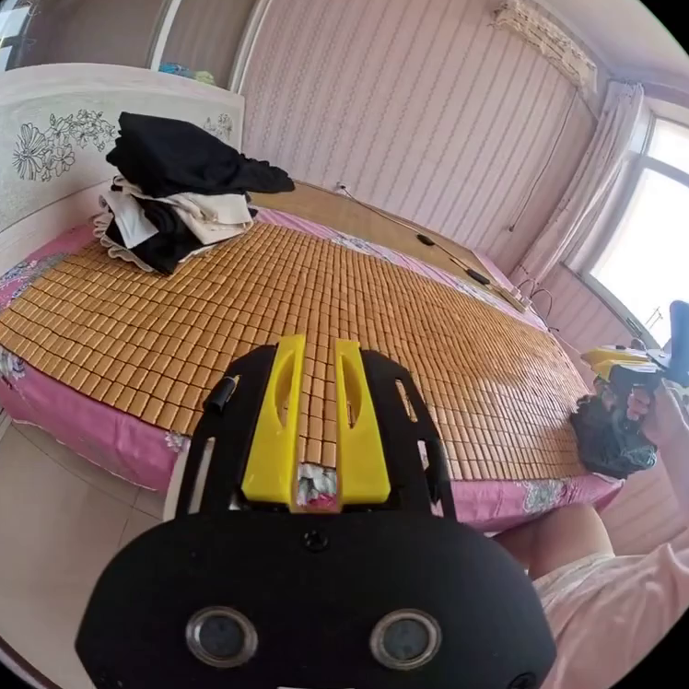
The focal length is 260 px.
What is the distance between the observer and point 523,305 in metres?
1.263

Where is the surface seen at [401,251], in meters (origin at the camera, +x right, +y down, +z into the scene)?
(0.266, -0.423, 1.140)

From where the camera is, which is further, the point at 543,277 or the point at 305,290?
the point at 543,277

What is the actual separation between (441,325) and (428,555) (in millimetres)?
769

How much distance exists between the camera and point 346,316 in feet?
1.988

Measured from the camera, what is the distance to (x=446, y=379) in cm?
57.4

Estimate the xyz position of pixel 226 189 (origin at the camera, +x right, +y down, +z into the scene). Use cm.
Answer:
(-24.5, -32.7, 45.1)

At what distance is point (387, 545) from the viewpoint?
47 millimetres

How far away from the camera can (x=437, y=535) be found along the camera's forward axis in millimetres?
49

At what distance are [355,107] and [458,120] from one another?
2.363 feet

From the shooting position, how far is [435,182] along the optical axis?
1.637 metres

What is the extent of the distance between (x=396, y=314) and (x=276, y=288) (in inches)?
12.89

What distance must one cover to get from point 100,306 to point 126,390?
0.696ft

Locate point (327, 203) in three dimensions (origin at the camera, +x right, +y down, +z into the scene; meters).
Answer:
(-0.088, -0.809, 1.356)

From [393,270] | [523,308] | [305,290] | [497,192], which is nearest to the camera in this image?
[305,290]

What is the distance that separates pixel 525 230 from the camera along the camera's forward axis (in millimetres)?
1792

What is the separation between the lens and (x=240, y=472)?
6.3cm

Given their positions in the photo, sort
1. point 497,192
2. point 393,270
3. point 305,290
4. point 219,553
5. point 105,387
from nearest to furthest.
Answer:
point 219,553 → point 105,387 → point 305,290 → point 393,270 → point 497,192

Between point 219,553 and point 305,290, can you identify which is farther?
point 305,290

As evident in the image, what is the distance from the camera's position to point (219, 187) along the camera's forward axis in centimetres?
42.6

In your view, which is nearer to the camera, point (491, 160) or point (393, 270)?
point (393, 270)

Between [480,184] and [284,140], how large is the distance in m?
1.478

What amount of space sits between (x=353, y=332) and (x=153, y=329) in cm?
40.1
